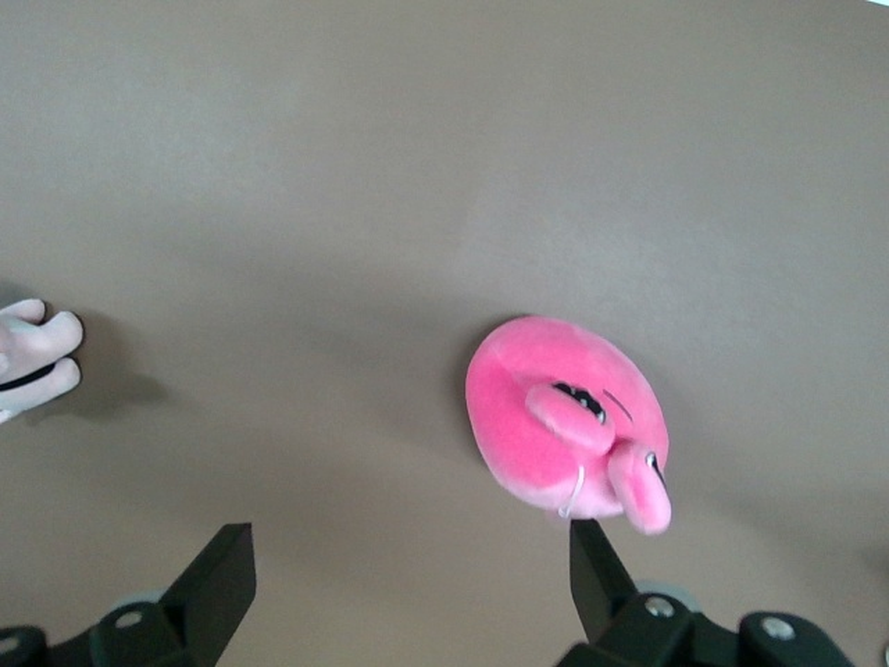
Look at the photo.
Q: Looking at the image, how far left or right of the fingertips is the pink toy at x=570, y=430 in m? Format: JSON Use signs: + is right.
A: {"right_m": 0.091}
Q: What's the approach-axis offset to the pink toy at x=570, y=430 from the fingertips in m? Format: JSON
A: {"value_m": 0.180}
